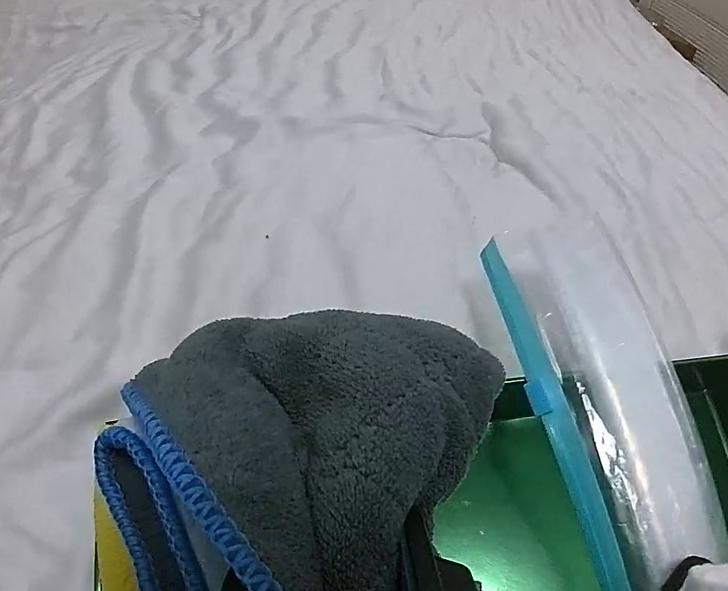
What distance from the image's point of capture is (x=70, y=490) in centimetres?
17.1

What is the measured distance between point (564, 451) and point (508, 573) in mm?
54

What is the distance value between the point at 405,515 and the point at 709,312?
25.7cm

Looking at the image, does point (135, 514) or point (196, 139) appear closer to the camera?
point (135, 514)

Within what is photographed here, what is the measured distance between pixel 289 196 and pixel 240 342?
187mm

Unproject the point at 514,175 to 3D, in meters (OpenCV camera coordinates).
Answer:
(0.100, -0.083, 0.317)

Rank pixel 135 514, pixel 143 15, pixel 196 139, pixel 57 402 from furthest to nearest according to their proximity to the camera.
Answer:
pixel 143 15 → pixel 196 139 → pixel 57 402 → pixel 135 514

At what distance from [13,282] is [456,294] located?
26.0 centimetres

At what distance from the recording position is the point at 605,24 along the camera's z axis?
57.2 cm

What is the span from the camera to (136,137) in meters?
0.35

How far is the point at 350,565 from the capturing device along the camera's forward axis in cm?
8.7

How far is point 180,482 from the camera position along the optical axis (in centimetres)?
8.1

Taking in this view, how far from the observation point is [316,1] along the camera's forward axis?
0.55 m

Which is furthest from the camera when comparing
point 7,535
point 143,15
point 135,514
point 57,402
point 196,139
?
point 143,15

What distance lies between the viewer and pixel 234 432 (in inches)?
3.80

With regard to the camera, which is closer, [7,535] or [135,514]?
[135,514]

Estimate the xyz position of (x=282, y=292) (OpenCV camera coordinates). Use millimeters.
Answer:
(-40, -2, 244)

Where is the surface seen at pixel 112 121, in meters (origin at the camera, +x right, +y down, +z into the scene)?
(-0.211, -0.162, 0.372)

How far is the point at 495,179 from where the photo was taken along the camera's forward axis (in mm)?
314

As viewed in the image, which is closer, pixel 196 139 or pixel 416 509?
pixel 416 509

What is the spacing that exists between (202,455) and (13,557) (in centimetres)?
15.0

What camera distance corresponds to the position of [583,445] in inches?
6.41

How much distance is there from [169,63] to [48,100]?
138mm
